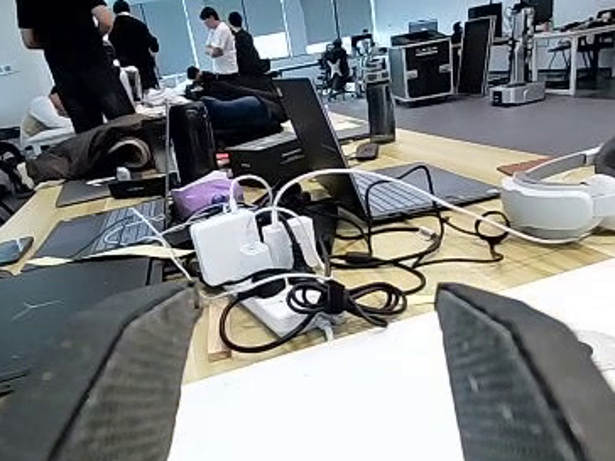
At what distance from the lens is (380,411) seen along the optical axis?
1.256 feet

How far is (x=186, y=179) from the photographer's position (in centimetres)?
113.7

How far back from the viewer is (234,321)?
577 millimetres

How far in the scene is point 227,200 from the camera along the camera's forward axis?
1.023 metres

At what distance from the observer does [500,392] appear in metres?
0.068

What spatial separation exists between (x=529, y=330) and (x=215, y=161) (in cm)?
113.7

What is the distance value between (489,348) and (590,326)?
0.440 metres

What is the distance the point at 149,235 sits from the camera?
2.991 ft

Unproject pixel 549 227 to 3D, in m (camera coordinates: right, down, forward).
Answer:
(0.299, -0.004, 0.629)

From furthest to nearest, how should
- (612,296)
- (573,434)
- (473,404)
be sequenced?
(612,296) → (473,404) → (573,434)

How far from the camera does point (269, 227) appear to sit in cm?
60.1

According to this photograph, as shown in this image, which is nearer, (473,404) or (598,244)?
(473,404)

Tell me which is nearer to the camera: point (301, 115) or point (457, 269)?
point (457, 269)

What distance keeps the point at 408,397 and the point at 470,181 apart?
641 mm

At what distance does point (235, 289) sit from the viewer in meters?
0.607

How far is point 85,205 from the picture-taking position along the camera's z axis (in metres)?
1.333

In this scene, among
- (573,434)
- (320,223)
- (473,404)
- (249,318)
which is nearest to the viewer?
(573,434)

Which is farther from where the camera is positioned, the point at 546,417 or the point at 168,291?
the point at 168,291

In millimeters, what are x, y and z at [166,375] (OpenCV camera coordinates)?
(-23, 24, 82)

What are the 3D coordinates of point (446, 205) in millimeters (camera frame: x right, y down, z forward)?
(222, -40, 819)

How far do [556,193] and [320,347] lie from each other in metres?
0.349

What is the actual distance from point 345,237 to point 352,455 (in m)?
0.464
